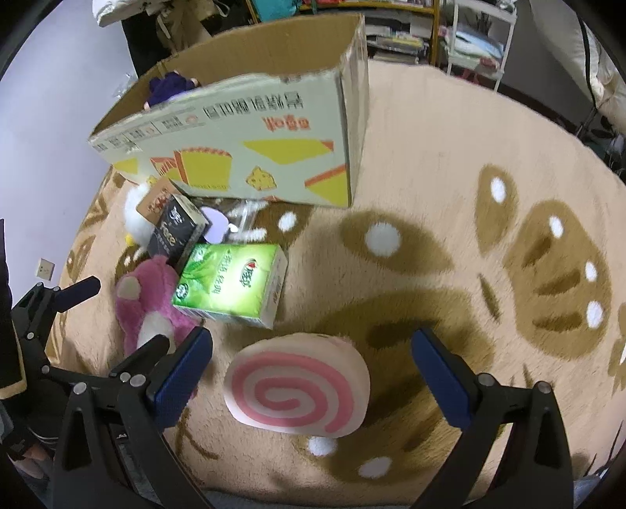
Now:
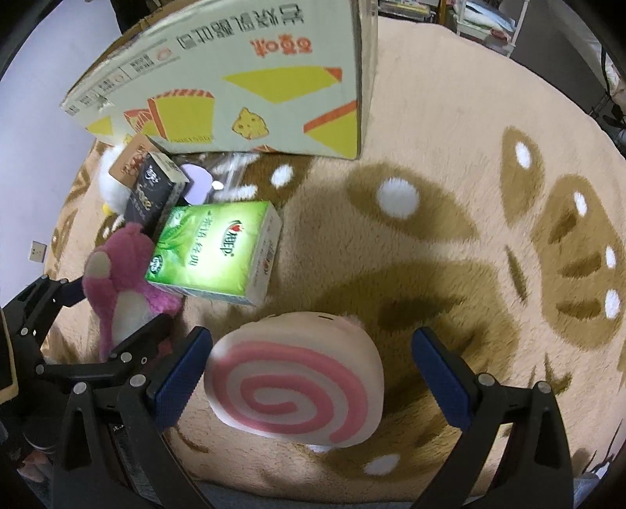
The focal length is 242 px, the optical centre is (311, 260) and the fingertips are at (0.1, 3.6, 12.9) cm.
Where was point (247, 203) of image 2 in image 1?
[259, 244]
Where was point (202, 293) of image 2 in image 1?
[222, 317]
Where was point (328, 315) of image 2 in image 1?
[324, 335]
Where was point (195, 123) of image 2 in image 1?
[215, 175]
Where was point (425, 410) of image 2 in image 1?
[411, 415]
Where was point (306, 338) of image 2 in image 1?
[307, 349]
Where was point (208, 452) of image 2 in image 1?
[218, 459]
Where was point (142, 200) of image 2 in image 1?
[166, 236]
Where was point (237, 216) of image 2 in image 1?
[253, 255]
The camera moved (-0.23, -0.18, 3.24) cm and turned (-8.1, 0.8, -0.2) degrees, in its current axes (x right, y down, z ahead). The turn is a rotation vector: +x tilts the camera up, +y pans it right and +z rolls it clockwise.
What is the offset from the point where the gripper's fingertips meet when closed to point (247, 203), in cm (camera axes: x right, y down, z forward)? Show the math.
Match in image 1: (259, 244)
Lens distortion: small
With the camera's turn undone = (259, 244) rotated by (8.1, -0.8, 0.2) degrees = (255, 209)
Shift in x = 255 − 247 = 8 px, too small to triangulate
Depth ≈ 12.2 cm
Right of the camera ≈ -3.4 cm
Down from the camera ≈ -3.0 cm
Offset = (right, down, depth) − fingertips = (-3.4, -3.0, 12.2) − (0.1, 3.6, 12.9) = (-3.5, -6.6, -0.7) cm
Would the fingertips close on that exact spot? no
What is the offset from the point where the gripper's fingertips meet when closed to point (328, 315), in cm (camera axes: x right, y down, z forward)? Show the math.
Match in image 1: (324, 335)
Lens distortion: too large to triangulate
Depth ≈ 12.3 cm
Right of the camera = (x − centre x) × depth ÷ focal length = (328 − 311) × 12.3 ÷ 242 = 0.9 cm
Down from the camera = (y − centre y) × depth ÷ focal length = (315 − 260) × 12.3 ÷ 242 = 2.8 cm
Offset = (right, down, depth) − fingertips = (0.9, 2.8, 12.3) − (0.1, 3.6, 12.9) = (0.8, -0.8, -0.6) cm
Would the fingertips close on that exact spot? yes
